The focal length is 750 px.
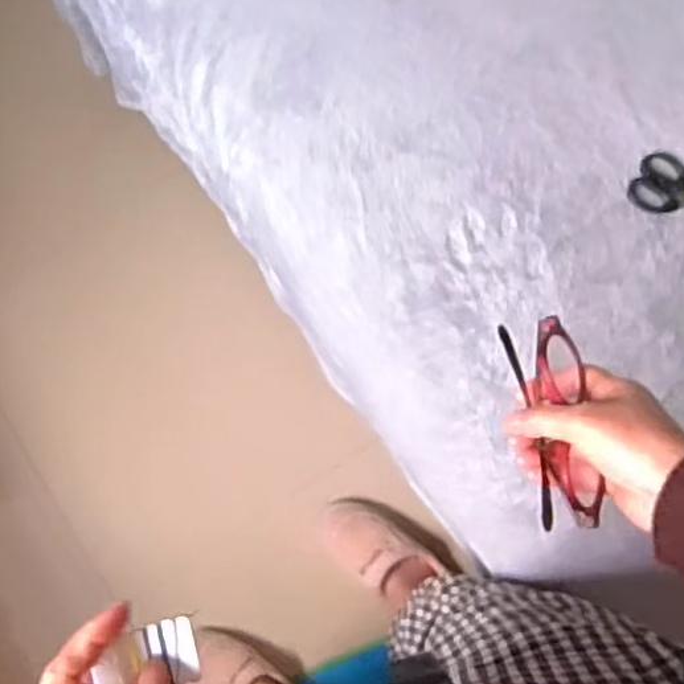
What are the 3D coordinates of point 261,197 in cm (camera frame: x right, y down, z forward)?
(-9.4, -15.9, 83.9)

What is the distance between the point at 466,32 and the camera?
860 millimetres

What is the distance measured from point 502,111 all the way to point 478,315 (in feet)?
0.73

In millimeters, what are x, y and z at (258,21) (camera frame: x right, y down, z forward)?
(-97, -351, 840)

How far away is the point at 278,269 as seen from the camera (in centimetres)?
89.4

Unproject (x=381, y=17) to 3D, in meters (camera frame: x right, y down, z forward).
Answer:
(0.035, -0.347, 0.845)

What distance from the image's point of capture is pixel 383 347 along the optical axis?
0.81m

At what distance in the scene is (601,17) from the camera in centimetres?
89.0

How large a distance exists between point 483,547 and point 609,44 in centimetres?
55.1

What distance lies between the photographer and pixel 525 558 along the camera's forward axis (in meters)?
0.78

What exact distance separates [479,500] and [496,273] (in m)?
0.23

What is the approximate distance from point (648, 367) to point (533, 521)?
19.5 cm

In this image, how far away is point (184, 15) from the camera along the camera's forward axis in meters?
0.84

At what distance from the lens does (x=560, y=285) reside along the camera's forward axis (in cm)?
82.1

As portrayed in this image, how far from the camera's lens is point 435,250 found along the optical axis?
0.81 metres

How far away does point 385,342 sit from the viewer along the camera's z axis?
810 millimetres
